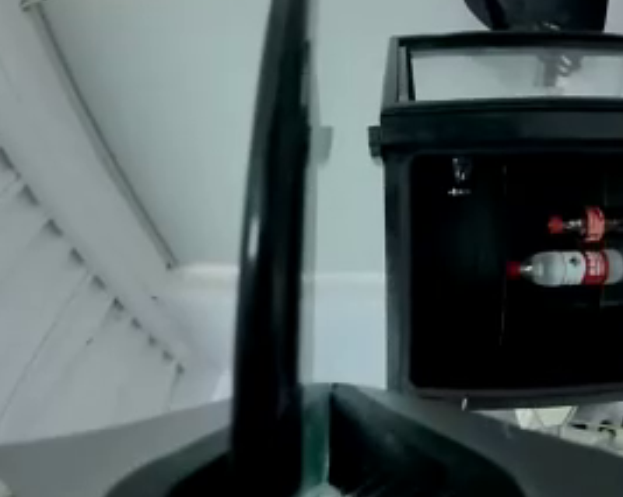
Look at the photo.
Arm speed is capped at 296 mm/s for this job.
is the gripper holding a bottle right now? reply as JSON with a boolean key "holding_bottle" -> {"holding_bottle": false}
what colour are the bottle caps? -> The bottle caps are red.
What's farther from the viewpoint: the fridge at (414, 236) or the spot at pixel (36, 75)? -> The spot at pixel (36, 75).
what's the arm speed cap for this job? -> 296 mm/s
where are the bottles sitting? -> inside the open black cabinet
